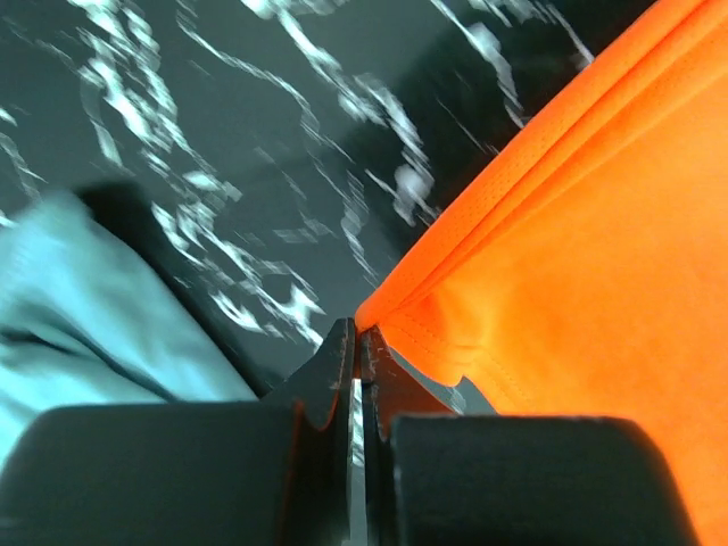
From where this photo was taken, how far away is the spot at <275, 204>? Depth: 20.4 cm.
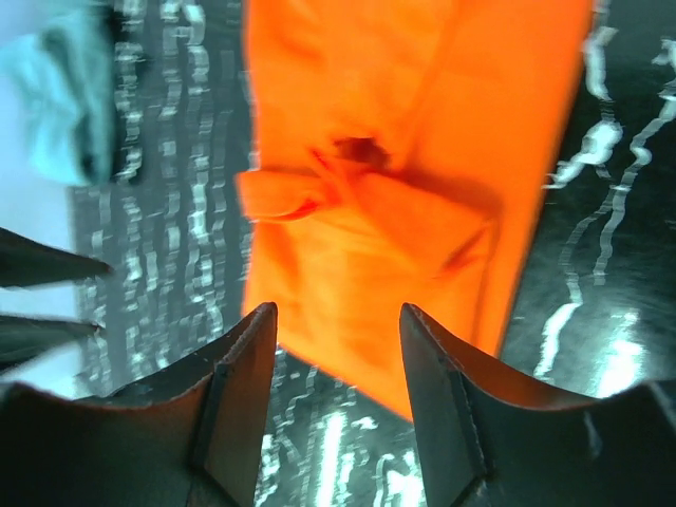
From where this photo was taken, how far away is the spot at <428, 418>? Depth: 10.4 cm.
